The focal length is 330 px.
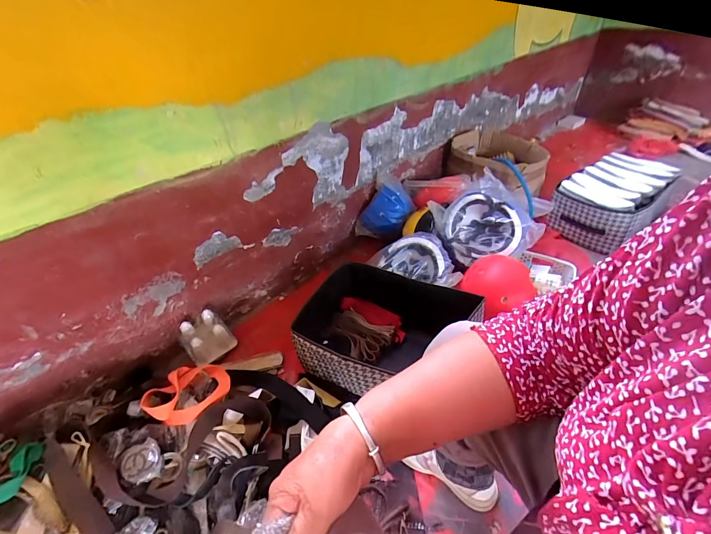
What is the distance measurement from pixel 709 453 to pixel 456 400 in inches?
6.24

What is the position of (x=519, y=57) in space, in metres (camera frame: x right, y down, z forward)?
(0.733, -0.938, 1.498)

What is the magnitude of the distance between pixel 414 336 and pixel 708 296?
0.824 m

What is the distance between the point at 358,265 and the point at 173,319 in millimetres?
541

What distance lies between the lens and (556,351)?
0.943 ft

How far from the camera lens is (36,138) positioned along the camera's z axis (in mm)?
593

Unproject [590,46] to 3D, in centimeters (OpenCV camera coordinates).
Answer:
(136.4, -127.6, 194.1)

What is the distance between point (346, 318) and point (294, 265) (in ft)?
0.972

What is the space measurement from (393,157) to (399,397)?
114.5 cm

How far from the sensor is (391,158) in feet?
4.236

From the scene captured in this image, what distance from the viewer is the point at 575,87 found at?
2.053m

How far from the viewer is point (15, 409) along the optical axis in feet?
2.506

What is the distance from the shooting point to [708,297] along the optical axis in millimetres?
177

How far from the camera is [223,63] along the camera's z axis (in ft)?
3.256

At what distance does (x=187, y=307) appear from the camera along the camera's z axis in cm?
94.9

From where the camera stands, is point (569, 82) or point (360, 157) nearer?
point (360, 157)

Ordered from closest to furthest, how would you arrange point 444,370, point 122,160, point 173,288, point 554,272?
point 444,370 < point 122,160 < point 173,288 < point 554,272

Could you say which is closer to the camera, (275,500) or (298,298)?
(275,500)

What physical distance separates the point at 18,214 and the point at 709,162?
9.265ft

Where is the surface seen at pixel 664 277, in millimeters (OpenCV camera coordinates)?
(185, 6, 201)

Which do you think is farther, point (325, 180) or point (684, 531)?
point (325, 180)

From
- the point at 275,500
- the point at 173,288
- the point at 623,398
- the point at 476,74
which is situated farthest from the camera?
the point at 476,74

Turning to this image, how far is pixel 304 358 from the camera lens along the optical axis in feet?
2.855
